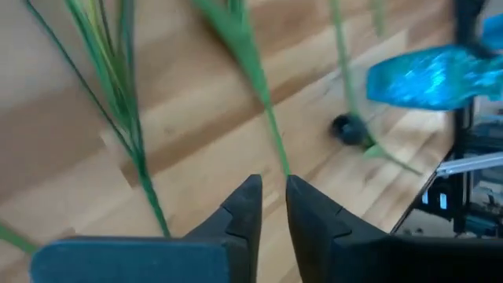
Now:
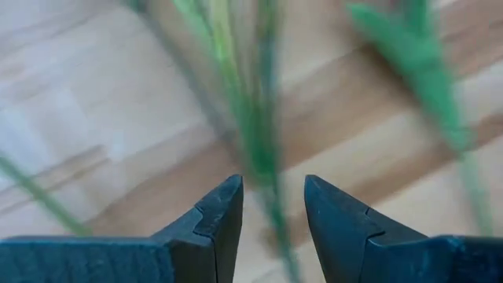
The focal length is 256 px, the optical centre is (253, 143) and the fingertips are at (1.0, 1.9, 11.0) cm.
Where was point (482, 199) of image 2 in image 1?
[282, 138]
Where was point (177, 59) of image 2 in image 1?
out of view
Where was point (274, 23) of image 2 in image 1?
out of view
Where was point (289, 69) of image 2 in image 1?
[142, 26]
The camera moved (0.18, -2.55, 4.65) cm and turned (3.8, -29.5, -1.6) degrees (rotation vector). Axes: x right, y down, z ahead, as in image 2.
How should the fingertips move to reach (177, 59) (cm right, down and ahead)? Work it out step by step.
Same point in image 1: out of view, so can't triangulate
Depth by eye ≈ 13.1 cm
Right of the camera = (x - centre x) · depth / focal length = (177 - 253) · 13.1 / 256 = -3.9 cm
Down from the camera = (y - centre y) · depth / focal length = (59 - 143) · 13.1 / 256 = -4.3 cm
From the fingertips = (right, down, depth) - fingertips = (-3.9, -4.3, 13.1) - (1.0, 1.9, 11.0) = (-4.9, -6.2, 2.1) cm
Would the fingertips close on that exact spot? no
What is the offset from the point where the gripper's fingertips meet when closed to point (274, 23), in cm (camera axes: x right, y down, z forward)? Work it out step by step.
Same point in image 1: out of view, so can't triangulate
Depth by eye ≈ 13.6 cm
Right of the camera = (x - centre x) · depth / focal length = (274 - 253) · 13.6 / 256 = 1.1 cm
Down from the camera = (y - centre y) · depth / focal length = (23 - 143) · 13.6 / 256 = -6.4 cm
From the fingertips = (right, down, depth) - fingertips = (1.1, -6.4, 13.6) - (1.0, 1.9, 11.0) = (0.1, -8.3, 2.6) cm
Would the fingertips close on that exact spot? no
